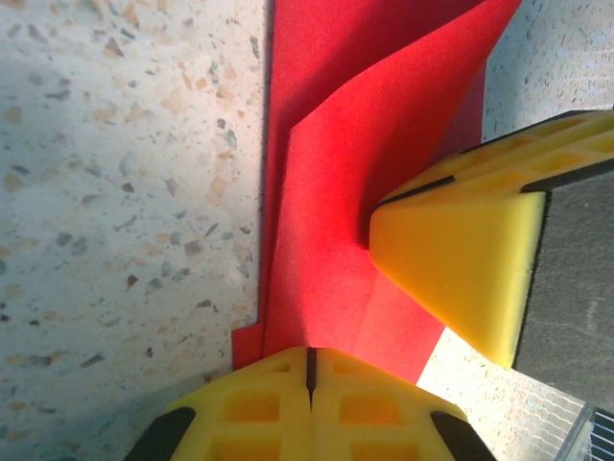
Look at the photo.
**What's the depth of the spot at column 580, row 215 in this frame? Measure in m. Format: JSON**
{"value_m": 0.061}

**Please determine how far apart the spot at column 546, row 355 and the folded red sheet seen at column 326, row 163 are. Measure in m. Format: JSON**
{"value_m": 0.057}

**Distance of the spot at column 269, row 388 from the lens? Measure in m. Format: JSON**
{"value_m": 0.070}

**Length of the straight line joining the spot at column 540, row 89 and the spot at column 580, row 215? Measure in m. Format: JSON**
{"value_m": 0.140}

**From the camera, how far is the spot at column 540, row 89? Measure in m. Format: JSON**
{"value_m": 0.170}

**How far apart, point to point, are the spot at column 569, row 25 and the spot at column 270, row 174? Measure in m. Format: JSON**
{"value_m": 0.189}

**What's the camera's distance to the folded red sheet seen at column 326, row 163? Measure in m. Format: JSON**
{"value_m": 0.082}

